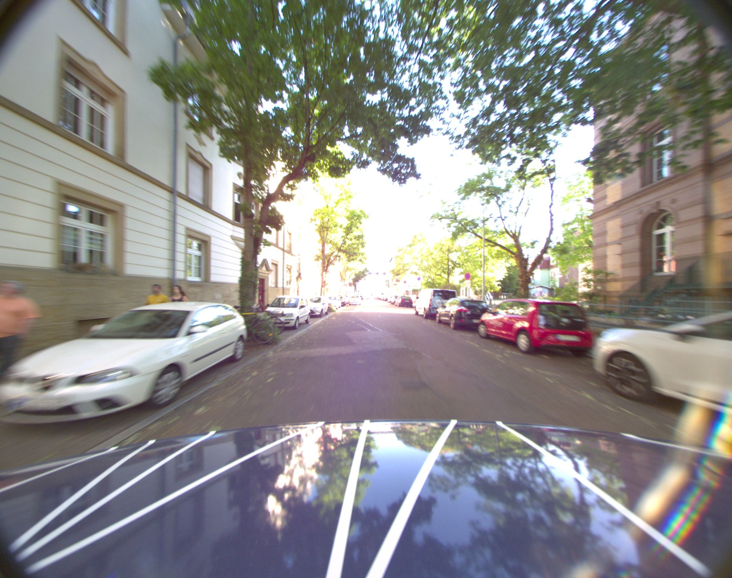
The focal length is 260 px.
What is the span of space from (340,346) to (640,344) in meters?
6.57

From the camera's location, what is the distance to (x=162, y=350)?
12.9 feet

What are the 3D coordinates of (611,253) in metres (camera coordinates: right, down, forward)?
(14.67, -2.31, 15.47)

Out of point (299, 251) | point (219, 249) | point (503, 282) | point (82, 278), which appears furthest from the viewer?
point (503, 282)

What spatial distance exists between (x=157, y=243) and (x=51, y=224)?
2781 millimetres

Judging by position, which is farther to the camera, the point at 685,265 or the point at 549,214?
the point at 549,214

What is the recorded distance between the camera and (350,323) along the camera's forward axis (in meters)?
14.5

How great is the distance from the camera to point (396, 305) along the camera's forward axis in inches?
1351

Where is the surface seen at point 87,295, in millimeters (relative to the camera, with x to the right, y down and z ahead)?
(-6748, 99, 6190)

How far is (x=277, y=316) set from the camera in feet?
36.8

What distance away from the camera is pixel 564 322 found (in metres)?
6.35

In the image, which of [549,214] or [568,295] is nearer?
[549,214]

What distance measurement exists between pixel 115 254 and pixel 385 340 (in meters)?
8.18

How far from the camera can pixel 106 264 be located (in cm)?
689

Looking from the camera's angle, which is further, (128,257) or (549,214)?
(549,214)

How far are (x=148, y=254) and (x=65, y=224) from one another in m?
2.03

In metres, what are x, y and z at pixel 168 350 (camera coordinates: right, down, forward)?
(-3.09, 0.90, 3.98)

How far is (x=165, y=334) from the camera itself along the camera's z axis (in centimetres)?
422

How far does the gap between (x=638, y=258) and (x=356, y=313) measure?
1730cm

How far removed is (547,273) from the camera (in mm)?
57256

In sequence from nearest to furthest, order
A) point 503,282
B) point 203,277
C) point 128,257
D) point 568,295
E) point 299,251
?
point 128,257, point 203,277, point 568,295, point 299,251, point 503,282

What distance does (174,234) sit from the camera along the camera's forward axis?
8.95 m

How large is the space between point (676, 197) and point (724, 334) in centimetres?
1367
